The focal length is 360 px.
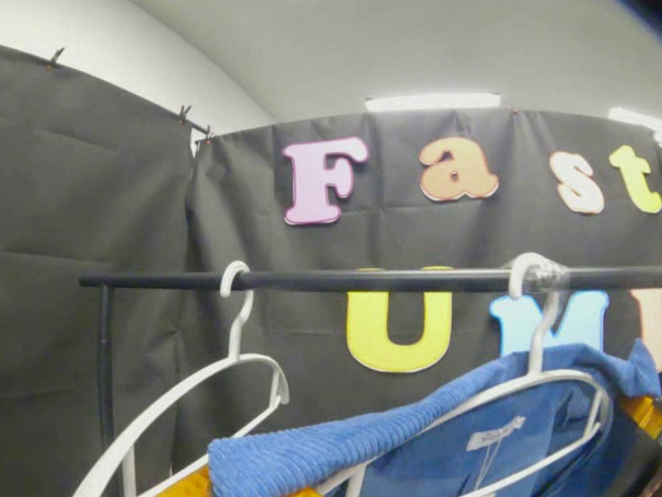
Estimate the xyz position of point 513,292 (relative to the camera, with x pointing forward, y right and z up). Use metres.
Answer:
(0.224, 0.134, -0.031)

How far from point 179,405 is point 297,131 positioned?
112.9 cm

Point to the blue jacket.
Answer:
(518, 451)

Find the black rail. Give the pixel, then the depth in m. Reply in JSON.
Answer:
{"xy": [407, 279], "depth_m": 0.260}

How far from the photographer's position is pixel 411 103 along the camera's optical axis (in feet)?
9.868

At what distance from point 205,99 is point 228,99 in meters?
0.348

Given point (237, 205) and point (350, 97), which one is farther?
point (350, 97)

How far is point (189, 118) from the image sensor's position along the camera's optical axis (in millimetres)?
1340

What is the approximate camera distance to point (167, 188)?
1.095 metres

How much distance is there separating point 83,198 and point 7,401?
66.0 centimetres

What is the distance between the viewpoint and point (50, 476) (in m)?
0.452

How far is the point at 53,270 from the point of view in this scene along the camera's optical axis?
654 millimetres

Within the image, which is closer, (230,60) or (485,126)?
(485,126)

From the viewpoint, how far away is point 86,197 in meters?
0.796

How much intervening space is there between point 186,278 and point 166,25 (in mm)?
2598

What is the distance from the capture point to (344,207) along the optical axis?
1.102 meters

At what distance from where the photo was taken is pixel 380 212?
1074mm

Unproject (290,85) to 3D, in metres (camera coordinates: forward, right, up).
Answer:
(2.788, -0.256, 1.642)

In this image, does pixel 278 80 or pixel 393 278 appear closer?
pixel 393 278
